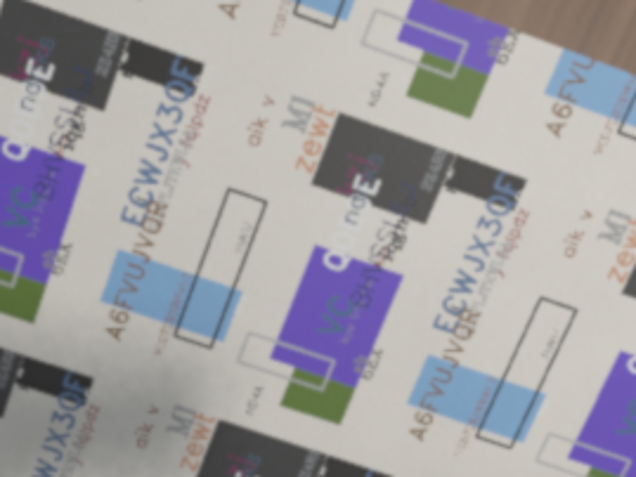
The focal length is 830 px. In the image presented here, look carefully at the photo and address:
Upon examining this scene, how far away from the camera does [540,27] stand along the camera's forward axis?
6.89 inches

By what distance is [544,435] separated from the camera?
193 millimetres

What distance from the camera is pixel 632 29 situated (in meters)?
0.18

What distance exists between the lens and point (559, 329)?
0.619 feet

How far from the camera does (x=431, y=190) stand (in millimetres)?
177

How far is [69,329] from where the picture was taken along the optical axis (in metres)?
0.17
